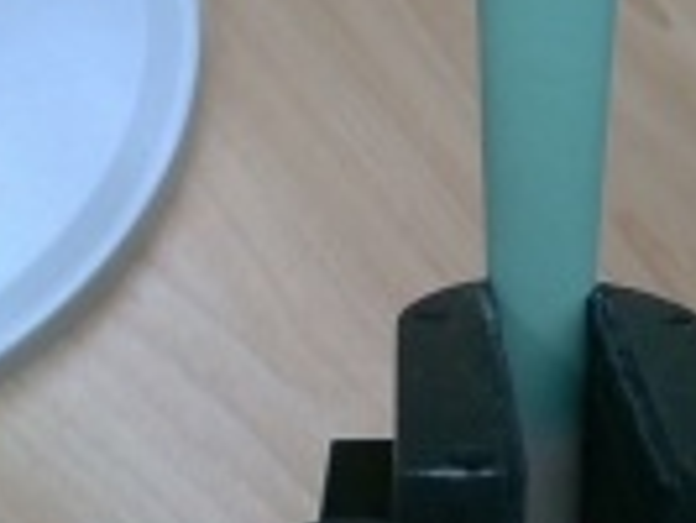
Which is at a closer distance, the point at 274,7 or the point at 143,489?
the point at 143,489

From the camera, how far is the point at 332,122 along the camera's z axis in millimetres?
283

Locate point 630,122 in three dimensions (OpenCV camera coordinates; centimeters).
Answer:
(7.4, -3.6, 29.2)

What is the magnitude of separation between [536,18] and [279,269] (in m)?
0.184

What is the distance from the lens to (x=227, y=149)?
276 millimetres

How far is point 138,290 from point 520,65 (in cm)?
18.3

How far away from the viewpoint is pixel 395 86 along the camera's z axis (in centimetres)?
28.9

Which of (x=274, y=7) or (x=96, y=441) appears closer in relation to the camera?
(x=96, y=441)

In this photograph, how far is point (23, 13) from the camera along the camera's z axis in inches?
10.86

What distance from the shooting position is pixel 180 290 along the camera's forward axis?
259 millimetres

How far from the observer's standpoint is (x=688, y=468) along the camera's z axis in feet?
0.241

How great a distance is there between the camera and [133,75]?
27.1 cm

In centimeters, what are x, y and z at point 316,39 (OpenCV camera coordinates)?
(-0.7, -5.6, 29.3)

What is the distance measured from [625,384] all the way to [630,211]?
0.201 meters

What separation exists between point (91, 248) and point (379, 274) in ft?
0.211

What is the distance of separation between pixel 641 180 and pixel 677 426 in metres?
0.214

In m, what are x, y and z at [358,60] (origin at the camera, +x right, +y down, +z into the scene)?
(0.003, -0.051, 0.292)

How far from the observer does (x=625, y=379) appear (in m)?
0.088

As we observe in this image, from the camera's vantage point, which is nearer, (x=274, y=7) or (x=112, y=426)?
(x=112, y=426)

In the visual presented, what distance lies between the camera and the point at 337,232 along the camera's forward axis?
26.9 centimetres
